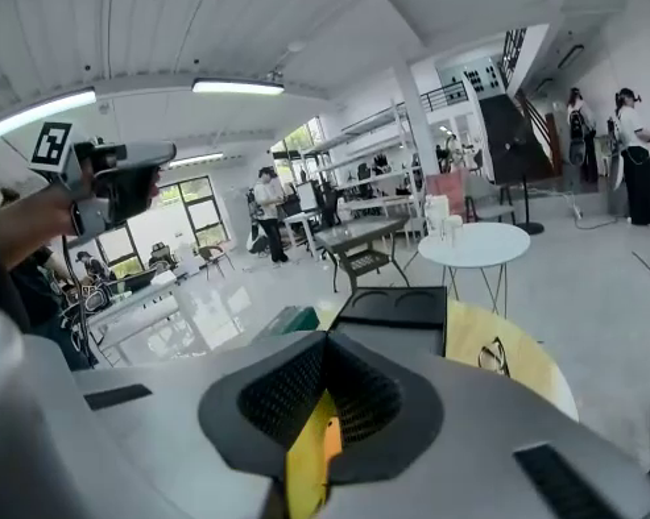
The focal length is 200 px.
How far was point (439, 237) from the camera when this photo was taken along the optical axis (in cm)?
89.0

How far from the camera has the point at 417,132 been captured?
2.50 metres

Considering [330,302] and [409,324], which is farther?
[330,302]

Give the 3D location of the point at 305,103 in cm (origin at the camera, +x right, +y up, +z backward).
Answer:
(-41.2, 315.0, -333.8)

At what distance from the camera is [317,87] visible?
2868 millimetres

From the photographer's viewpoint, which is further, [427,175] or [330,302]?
[427,175]

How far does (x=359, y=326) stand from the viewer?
0.38 m

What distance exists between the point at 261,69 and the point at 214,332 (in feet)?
11.43

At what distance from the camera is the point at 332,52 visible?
6.274ft

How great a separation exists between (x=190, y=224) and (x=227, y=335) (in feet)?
14.18

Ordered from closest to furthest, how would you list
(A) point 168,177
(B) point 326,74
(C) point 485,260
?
(C) point 485,260, (B) point 326,74, (A) point 168,177

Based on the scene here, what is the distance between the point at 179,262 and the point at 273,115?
455.2 centimetres

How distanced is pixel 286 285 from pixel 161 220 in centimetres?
448.2

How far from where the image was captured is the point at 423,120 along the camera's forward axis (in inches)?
92.97

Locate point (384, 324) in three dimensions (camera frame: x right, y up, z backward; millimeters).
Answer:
(107, -120, -352)

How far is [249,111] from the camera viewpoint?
304.9 cm

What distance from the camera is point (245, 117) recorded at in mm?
3268

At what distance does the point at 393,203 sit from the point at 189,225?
210.71 inches

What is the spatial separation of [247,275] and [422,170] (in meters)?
3.53

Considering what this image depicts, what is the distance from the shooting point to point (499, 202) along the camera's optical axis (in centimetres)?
180.7

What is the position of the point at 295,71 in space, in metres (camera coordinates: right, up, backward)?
(-0.447, 2.791, -2.231)

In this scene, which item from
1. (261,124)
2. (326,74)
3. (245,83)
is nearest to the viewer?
(245,83)

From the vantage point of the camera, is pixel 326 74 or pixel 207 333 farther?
pixel 326 74
